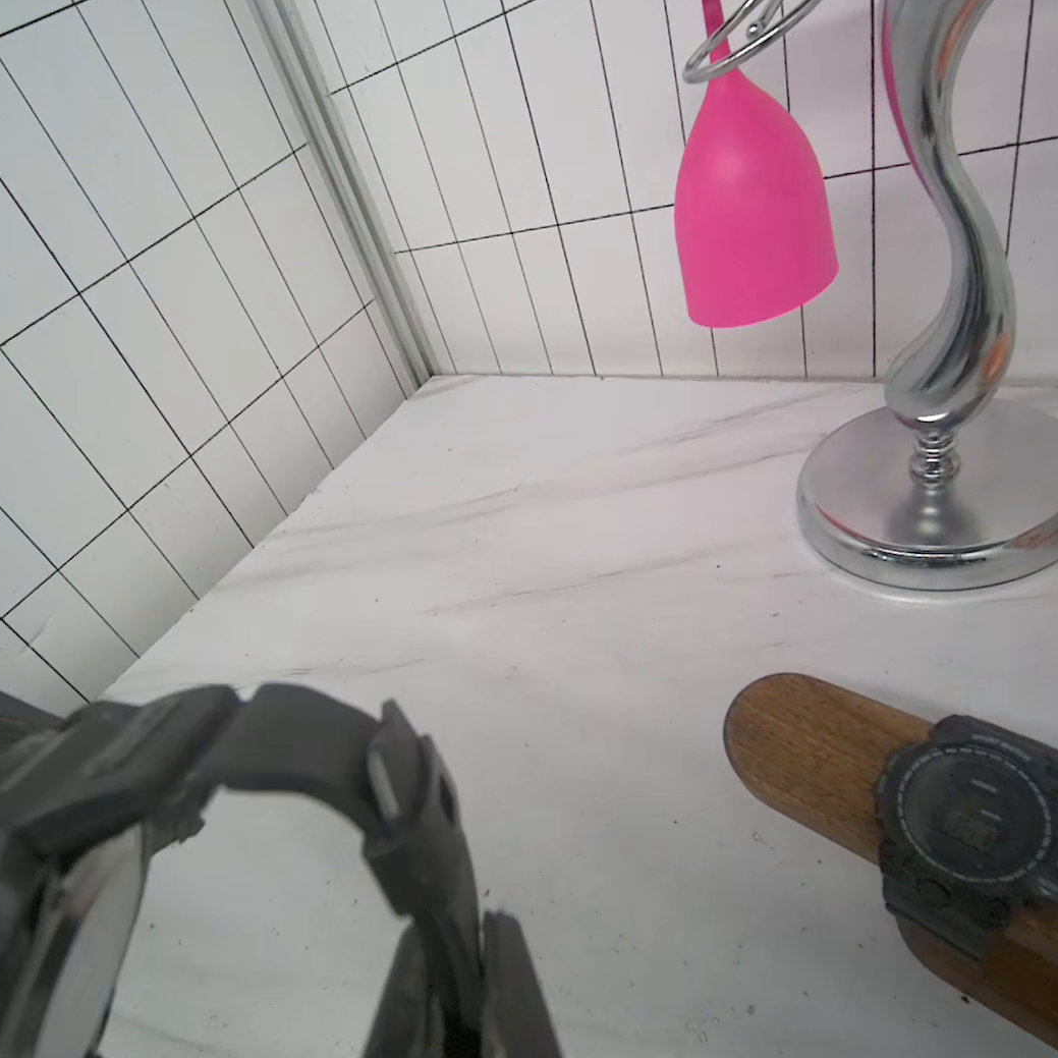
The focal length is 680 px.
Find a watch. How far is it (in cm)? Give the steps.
Pixel: (988, 838)
Edges: (932, 934), (1021, 735)
Size in pixels = sqrt((1021 - 932)^2 + (934 - 735)^2) = 218 px
Real size ≈ 6.5 cm
Distance from the camera = focal length * real size / size in pixels = 680 * 6.5 / 218 = 20.3 cm
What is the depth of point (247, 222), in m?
0.720
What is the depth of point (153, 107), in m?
0.638
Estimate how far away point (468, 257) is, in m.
0.748
